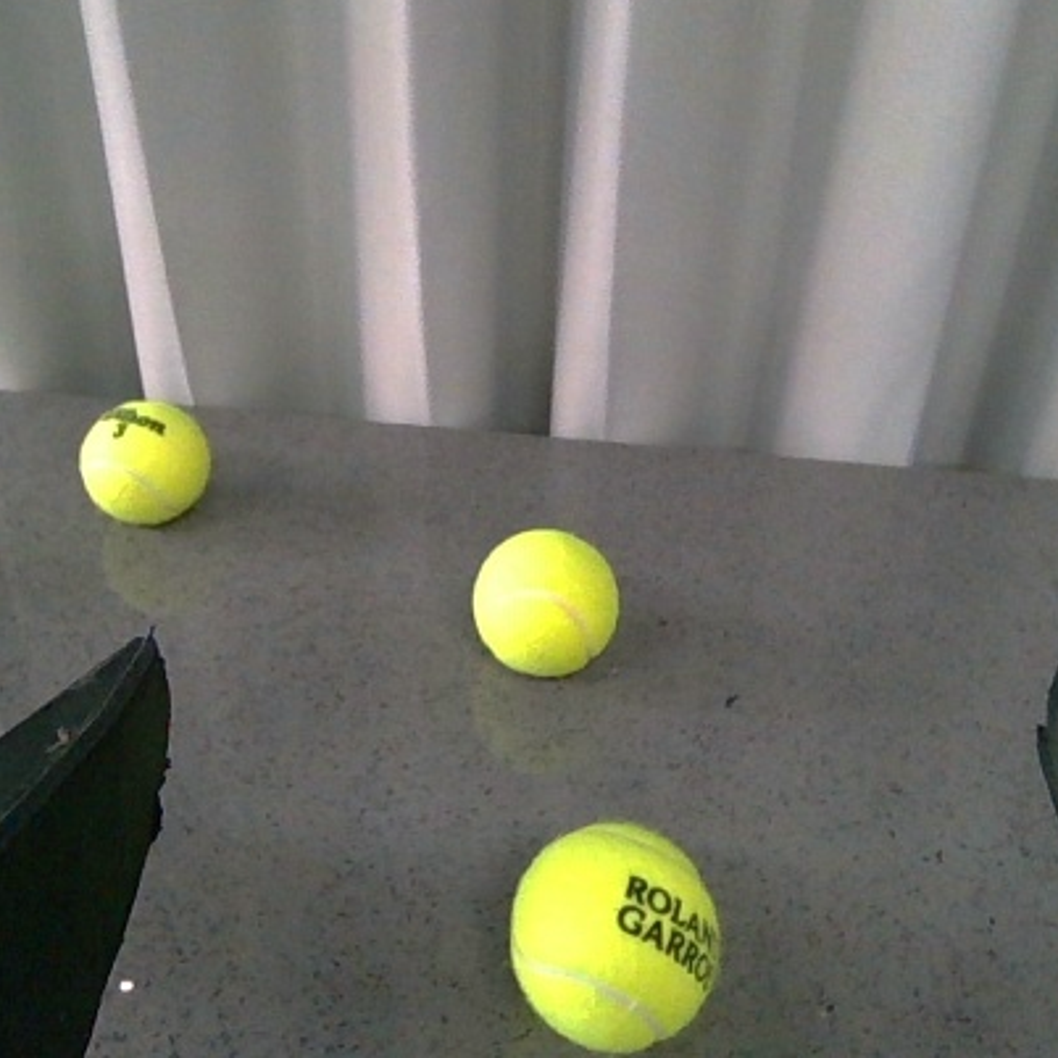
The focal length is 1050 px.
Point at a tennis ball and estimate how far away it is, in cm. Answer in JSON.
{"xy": [617, 925], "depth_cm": 30.9}
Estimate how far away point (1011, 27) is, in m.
0.545
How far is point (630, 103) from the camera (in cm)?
57.7
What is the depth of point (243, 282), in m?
0.681
